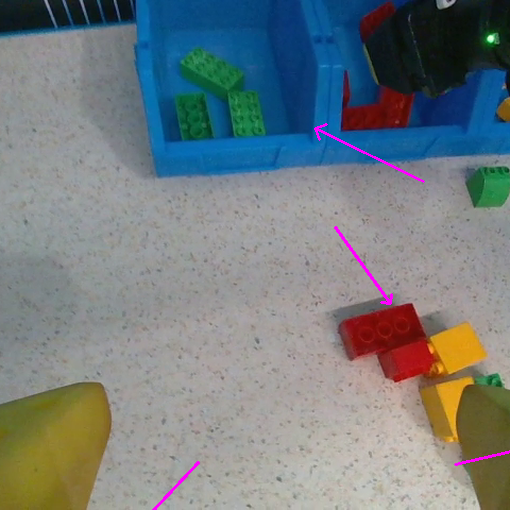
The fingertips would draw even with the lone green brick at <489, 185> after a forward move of thirty-three centimetres.
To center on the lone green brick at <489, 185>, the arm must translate right.
